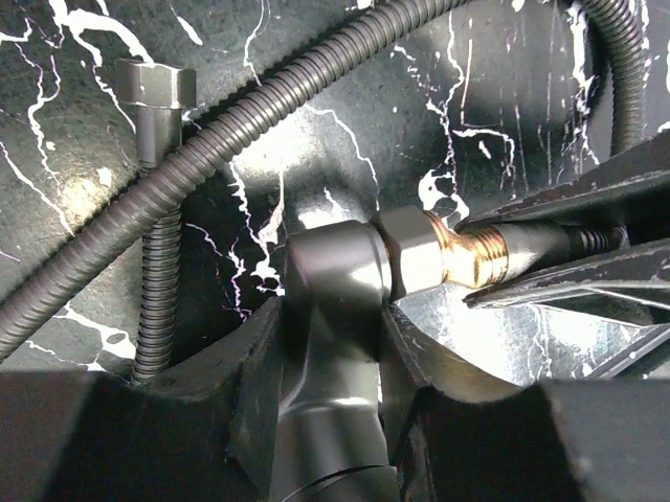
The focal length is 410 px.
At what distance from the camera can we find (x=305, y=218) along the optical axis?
0.586 feet

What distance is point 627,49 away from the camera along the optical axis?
204 millimetres

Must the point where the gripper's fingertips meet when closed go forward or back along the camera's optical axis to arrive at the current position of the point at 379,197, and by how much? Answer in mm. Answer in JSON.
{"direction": "forward", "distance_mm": 39}

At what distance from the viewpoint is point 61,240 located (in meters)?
0.147

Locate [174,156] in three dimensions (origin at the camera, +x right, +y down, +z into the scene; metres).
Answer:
(-0.054, -0.033, 0.136)

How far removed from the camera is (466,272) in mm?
132

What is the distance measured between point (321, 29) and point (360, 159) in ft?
0.174

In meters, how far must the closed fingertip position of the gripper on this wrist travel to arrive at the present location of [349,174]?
0.063

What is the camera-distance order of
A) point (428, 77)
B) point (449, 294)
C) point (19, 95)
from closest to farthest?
point (19, 95) → point (428, 77) → point (449, 294)

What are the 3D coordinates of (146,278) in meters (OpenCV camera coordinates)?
(-0.073, 0.009, 0.155)

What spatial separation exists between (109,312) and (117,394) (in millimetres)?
142

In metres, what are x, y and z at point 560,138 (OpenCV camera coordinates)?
(0.120, -0.062, 0.216)

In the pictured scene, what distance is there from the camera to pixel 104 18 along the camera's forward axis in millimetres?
131

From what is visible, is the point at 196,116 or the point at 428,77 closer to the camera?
the point at 196,116

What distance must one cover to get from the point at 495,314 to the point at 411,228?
0.488 feet

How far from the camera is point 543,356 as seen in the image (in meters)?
0.274

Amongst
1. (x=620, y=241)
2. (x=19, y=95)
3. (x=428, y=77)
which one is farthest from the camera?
(x=428, y=77)

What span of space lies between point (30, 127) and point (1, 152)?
12mm

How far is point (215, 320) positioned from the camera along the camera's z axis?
17.9 cm

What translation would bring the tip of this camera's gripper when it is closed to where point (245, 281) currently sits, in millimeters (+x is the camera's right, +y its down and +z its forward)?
(-38, -7, 29)

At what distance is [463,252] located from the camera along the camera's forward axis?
5.07 inches

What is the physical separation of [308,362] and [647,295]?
111mm

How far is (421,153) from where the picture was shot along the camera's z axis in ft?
0.619

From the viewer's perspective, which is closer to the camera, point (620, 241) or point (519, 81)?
point (620, 241)

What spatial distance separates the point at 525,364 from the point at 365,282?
0.202 meters

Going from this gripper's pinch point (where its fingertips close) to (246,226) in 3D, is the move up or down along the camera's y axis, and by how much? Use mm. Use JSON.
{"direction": "up", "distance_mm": 31}

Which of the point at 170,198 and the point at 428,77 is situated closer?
the point at 170,198
